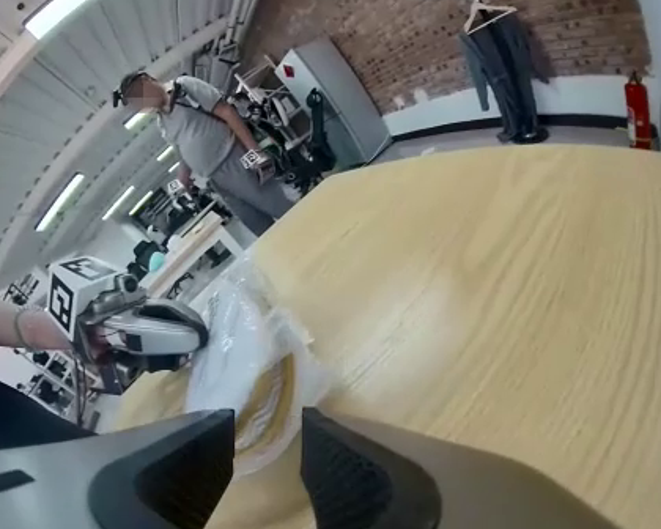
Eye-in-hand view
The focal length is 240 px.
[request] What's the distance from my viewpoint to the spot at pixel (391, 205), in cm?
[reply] The spot at pixel (391, 205) sits about 27.8 cm away.
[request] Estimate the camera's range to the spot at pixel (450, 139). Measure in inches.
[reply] About 84.3 in from the camera.
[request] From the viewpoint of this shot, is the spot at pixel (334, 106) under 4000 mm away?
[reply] Yep.
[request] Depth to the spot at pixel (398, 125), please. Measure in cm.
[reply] About 266.7 cm.
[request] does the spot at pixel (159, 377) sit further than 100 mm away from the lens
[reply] Yep.
